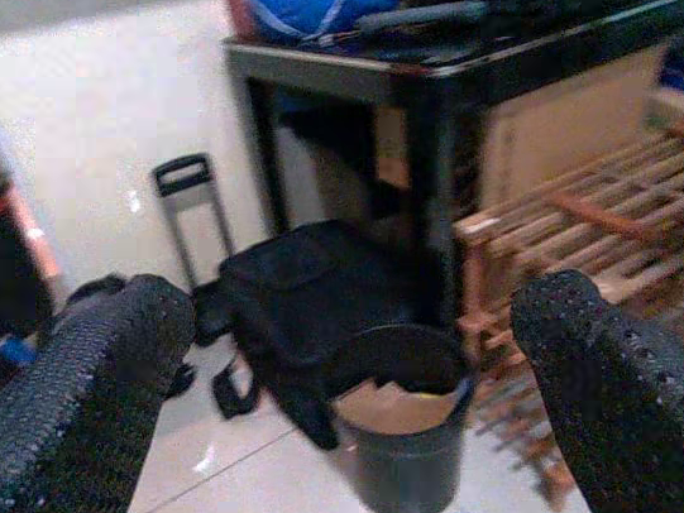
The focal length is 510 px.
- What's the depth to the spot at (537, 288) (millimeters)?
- 99 millimeters from the camera.
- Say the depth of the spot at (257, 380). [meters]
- Its depth is about 1.061 meters.
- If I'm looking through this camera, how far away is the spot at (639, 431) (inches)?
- 2.7 inches, roughly.
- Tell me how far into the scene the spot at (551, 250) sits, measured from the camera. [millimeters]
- Maybe 669 millimeters.
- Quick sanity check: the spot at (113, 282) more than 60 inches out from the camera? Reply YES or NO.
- NO
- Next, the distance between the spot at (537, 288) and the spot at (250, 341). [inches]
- approx 38.0 inches
